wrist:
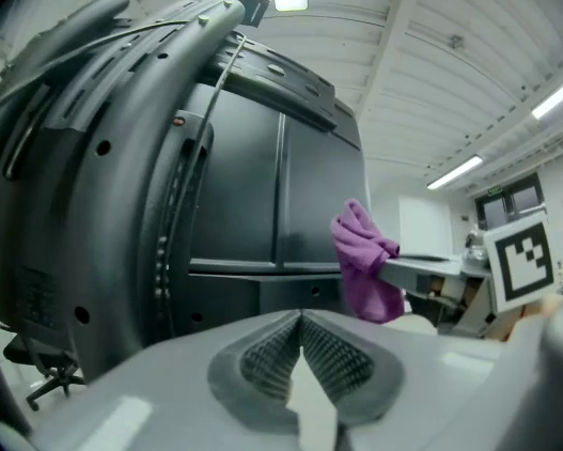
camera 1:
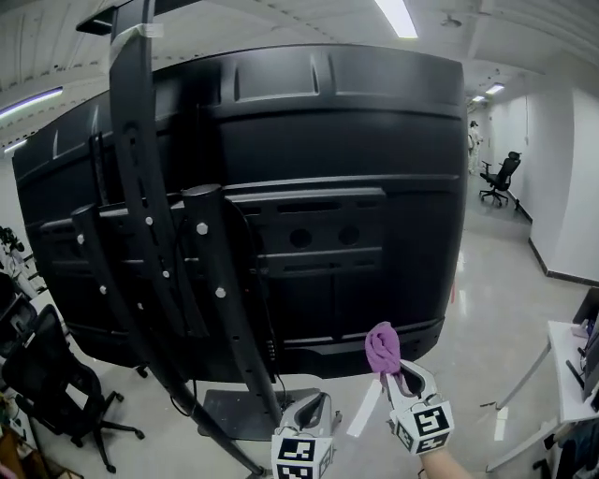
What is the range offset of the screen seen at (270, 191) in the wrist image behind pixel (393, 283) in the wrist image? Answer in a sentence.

From the viewpoint, the screen seen at (270, 191) in the wrist image is farther than pixel (393, 283) in the wrist image by approximately 0.101 metres.

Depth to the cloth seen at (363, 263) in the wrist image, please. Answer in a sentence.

The camera sees the cloth seen at (363, 263) in the wrist image at a depth of 0.170 metres.

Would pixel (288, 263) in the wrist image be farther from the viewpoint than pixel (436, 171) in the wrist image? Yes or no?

no

